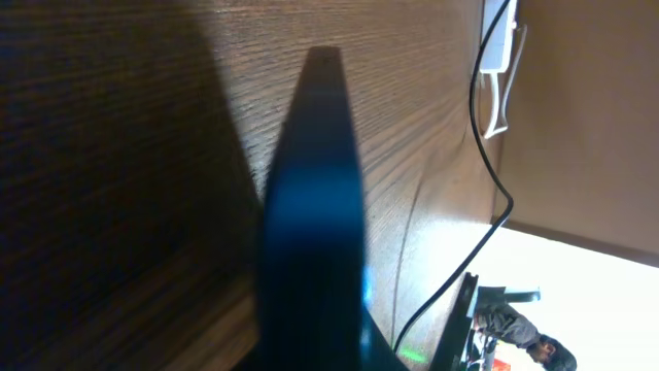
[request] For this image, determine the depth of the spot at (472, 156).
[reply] 43.7 cm
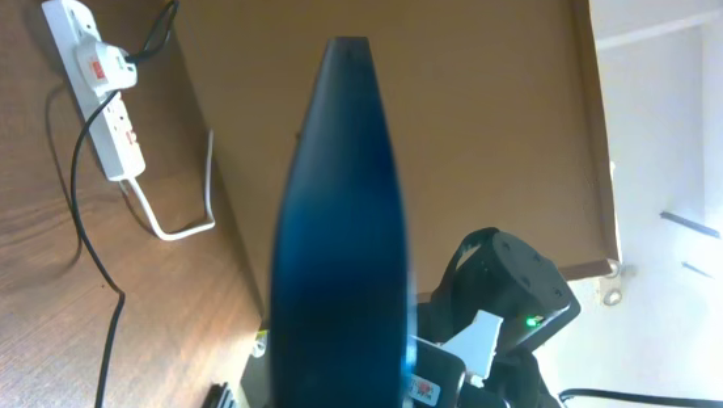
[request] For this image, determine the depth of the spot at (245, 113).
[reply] 88.8 cm
